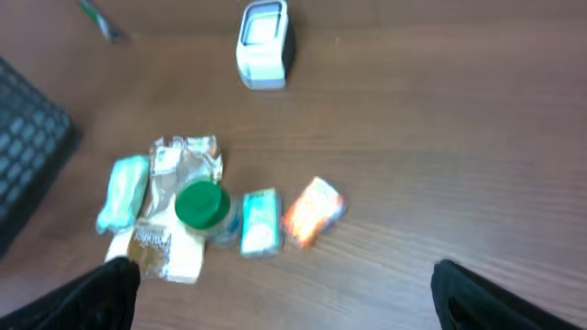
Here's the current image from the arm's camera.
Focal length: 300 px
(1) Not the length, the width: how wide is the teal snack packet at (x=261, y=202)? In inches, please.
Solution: 1.9in.
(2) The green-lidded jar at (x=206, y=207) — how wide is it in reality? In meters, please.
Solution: 0.055m.
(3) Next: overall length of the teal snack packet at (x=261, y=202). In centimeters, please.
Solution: 8.5cm.
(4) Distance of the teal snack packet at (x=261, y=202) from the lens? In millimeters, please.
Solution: 399mm.
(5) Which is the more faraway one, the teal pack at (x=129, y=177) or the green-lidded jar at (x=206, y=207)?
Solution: The teal pack.
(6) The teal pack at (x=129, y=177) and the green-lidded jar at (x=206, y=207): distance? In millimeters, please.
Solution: 233mm.
